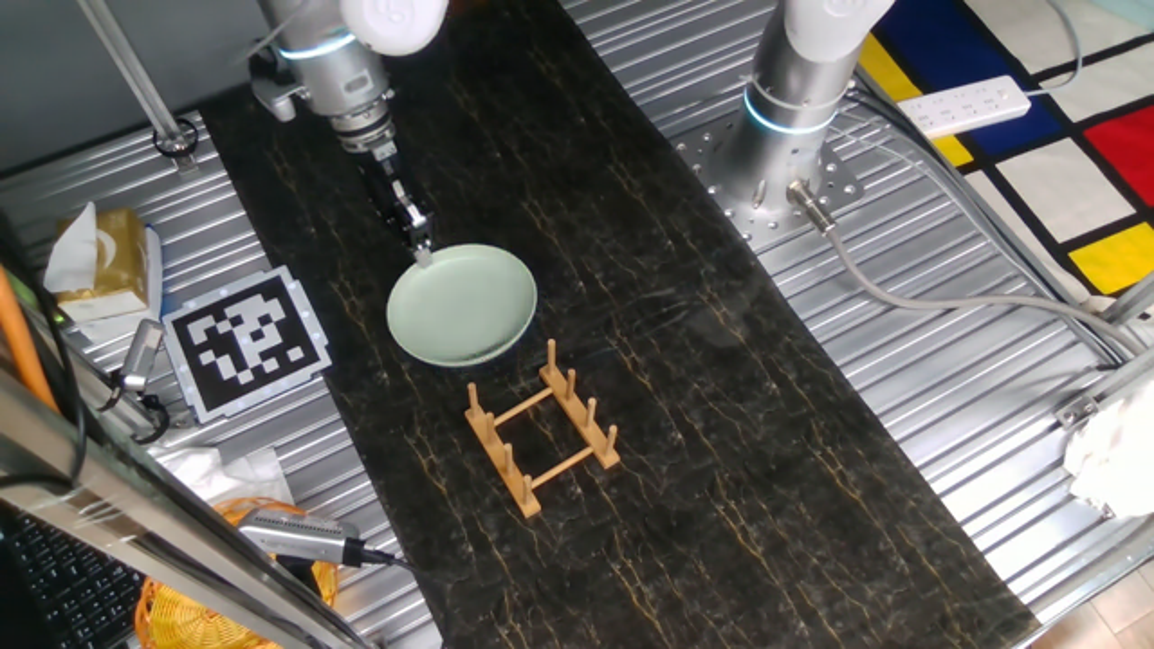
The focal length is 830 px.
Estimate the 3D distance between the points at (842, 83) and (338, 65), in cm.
59.7
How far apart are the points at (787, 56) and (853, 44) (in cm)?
7.5
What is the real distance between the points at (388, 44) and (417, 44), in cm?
2.7
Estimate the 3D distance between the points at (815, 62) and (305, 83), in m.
0.58
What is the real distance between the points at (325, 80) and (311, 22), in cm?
6.4
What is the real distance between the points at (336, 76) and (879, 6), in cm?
59.2
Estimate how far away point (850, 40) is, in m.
0.94
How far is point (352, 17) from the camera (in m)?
0.77
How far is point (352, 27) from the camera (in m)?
0.78
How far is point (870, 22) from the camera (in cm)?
91.5
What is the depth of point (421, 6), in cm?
76.6
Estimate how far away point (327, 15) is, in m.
0.87
